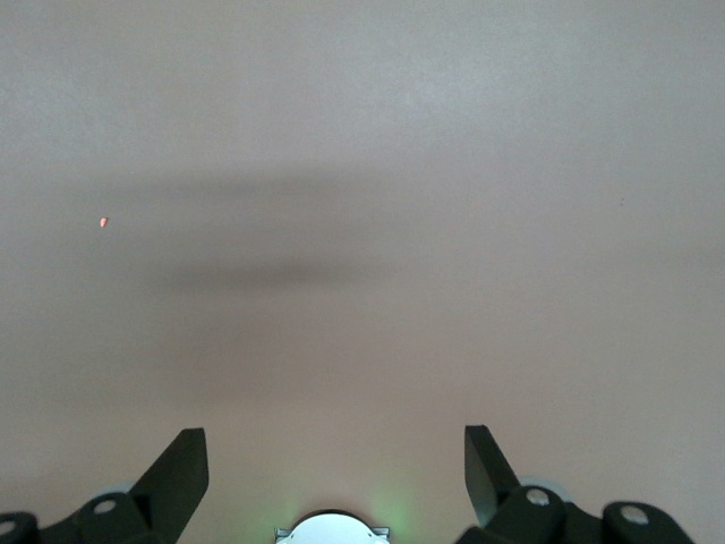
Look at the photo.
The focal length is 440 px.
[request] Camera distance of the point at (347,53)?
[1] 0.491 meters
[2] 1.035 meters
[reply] 1
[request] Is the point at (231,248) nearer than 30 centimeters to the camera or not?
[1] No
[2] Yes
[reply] 1
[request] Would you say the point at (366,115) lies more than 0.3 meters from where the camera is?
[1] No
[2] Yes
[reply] 2
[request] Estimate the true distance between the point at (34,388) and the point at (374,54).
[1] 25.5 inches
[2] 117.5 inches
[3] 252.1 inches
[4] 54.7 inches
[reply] 1
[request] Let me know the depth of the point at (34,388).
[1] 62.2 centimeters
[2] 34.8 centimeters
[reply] 1
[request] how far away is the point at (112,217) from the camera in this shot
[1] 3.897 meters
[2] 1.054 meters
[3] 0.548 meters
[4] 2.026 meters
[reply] 3
